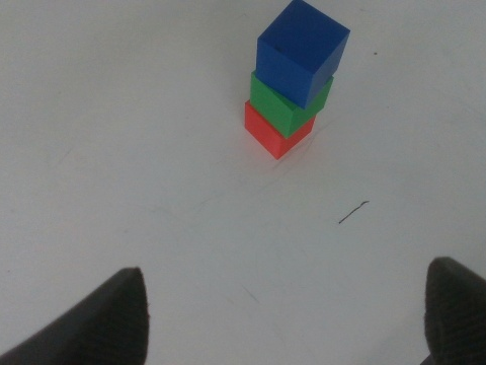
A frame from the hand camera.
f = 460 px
how far till the fingertips are even with the green cube at (288, 104)
A rough figure will do. Tell me briefly.

About 25 centimetres.

Gripper needs to go left or right to reach the blue cube at (302, 53)? Tell me briefly.

From what I can see, right.

How much more forward travel do the fingers need to be level with the blue cube at (302, 53)? A rough figure will do. Tell me briefly.

24 centimetres.

gripper pushed 22 centimetres where it points... still short of the red cube at (272, 134)?

yes

If I want the jaws centered on the blue cube at (302, 53) vertically in the wrist view, how far up or down do I go? A rough figure will do. Tell me briefly.

Around 4 centimetres up, I think.

